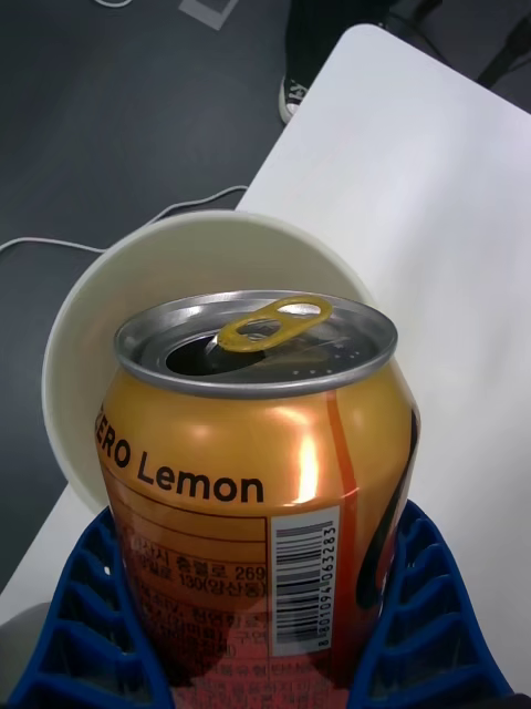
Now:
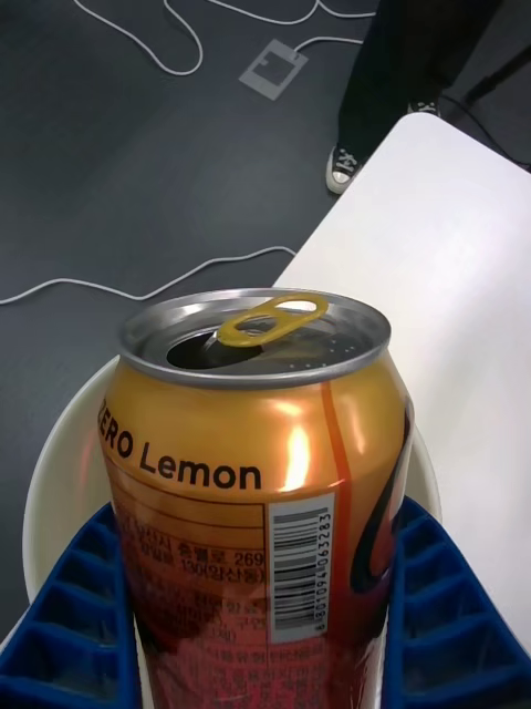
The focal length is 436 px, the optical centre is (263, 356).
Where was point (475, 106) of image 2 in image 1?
[423, 23]
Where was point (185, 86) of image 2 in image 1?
[121, 20]
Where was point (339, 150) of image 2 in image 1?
[289, 80]
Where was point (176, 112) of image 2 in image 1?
[115, 50]
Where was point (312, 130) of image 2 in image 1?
[260, 60]
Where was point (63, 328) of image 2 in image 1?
[29, 288]
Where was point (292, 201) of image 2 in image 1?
[247, 138]
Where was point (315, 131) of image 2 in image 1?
[264, 61]
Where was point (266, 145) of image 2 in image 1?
[214, 80]
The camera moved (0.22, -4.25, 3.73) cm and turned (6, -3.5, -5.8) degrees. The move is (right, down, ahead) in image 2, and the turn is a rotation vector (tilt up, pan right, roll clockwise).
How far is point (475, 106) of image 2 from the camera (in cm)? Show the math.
Same point in image 1: (423, 23)
Lens distortion: small
Without the rotation = (423, 23) rotated by (-6, 3.5, 5.8) degrees = (471, 101)
Shift in y = 101 − 106 = -5 px, too small to triangulate
Depth by eye ≈ 154.2 cm
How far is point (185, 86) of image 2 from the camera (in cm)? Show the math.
Same point in image 1: (121, 20)
Lens distortion: small
Without the rotation = (121, 20) rotated by (-6, 3.5, 5.8) degrees = (188, 82)
Shift in y = 82 − 86 = -4 px, too small to triangulate
Depth by eye ≈ 152.2 cm
